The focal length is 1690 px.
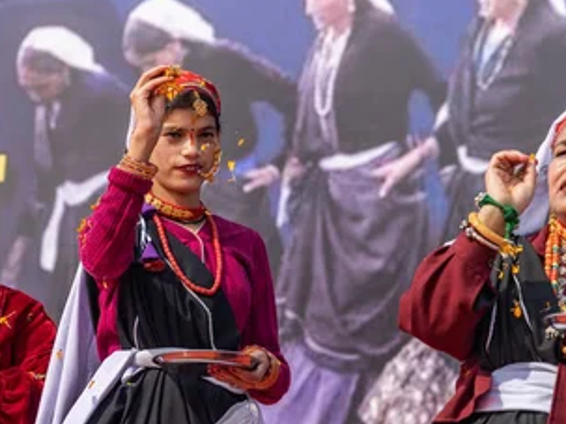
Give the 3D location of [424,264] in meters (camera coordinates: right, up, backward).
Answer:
(0.31, -0.11, -3.65)

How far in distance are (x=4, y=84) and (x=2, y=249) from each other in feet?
1.92

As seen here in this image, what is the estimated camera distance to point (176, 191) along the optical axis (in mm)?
4046

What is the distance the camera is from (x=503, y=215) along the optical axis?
360 cm

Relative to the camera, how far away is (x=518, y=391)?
11.8 ft

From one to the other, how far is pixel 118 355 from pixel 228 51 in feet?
6.25

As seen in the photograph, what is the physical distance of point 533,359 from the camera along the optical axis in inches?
142

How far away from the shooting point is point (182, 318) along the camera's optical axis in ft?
12.7

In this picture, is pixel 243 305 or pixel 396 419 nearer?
pixel 243 305

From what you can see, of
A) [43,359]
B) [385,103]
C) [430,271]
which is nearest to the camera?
[430,271]

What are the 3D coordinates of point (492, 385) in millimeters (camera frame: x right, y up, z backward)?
(447, -372, -3630)

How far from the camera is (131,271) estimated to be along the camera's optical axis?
3.90 m

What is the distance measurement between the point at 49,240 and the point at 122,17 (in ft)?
2.60

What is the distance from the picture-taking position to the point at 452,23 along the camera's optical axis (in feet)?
17.4

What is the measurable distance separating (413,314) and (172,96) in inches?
31.4

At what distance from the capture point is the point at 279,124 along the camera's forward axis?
545 cm

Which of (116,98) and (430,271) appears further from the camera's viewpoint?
(116,98)

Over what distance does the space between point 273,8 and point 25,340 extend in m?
1.55

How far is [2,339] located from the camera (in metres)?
4.52

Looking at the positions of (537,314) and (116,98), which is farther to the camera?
(116,98)

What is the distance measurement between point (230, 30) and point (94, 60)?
504 millimetres

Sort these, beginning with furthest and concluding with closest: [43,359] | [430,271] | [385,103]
1. [385,103]
2. [43,359]
3. [430,271]

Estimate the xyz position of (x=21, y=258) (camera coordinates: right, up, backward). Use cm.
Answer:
(-88, -16, -566)
